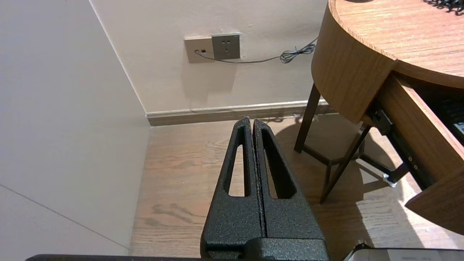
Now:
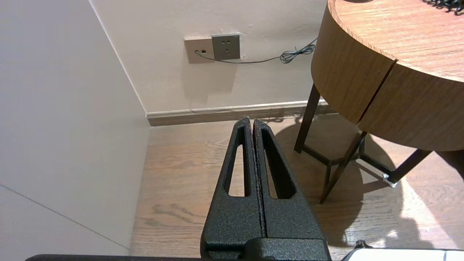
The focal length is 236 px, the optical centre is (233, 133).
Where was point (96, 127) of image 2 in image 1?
[96, 126]
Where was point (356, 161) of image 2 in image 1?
[356, 161]
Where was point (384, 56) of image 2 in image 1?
[384, 55]
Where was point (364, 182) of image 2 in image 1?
[364, 182]
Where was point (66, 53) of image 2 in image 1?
[66, 53]
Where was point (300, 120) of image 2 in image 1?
[300, 120]
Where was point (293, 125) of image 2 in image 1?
[293, 125]
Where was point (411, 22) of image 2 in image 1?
[411, 22]
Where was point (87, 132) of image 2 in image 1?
[86, 132]
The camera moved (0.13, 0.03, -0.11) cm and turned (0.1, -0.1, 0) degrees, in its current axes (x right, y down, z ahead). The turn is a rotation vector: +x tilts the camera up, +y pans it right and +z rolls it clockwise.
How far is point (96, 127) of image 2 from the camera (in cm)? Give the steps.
Same point in image 1: (96, 126)
Lens distortion: small
Corrected for the turn = (96, 126) rotated by (-0.1, 0.1, 0) degrees = (97, 126)
Disparity in x = 97 − 96 = 1 px, too small to triangulate
Depth ≈ 59.1 cm
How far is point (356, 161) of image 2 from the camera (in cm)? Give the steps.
Same point in image 1: (356, 161)
Lens distortion: small
Corrected for the turn = (356, 161) rotated by (-0.1, 0.1, 0) degrees = (357, 161)
Disparity in x = 357 − 356 = 1 px, too small to triangulate
Depth ≈ 89.6 cm
